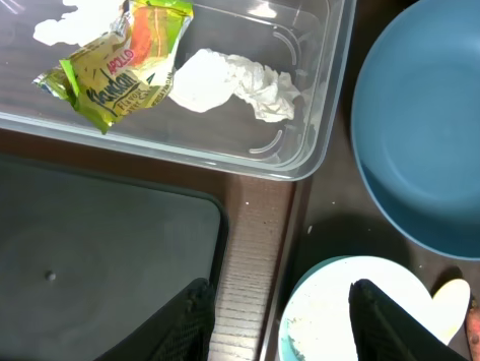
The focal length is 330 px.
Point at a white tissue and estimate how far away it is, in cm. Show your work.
Position in the image: (215, 76)
Opposite edges: (175, 74), (293, 100)
Size in pixels = √((293 - 175)² + (100 - 74)²) = 121 px
Actual size ≈ 8.8 cm
Depth = focal length · actual size / size in pixels = 330 · 8.8 / 121 = 24.0 cm
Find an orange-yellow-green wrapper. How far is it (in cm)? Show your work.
Position in the image: (112, 78)
Opposite edges: (104, 34), (160, 100)
Size in pixels = √((160 - 104)² + (100 - 34)²) = 87 px
Actual size ≈ 5.7 cm
Depth = focal length · actual size / size in pixels = 330 · 5.7 / 87 = 21.6 cm
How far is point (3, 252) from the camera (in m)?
0.26
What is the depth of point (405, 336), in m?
0.06
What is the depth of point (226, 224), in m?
0.28
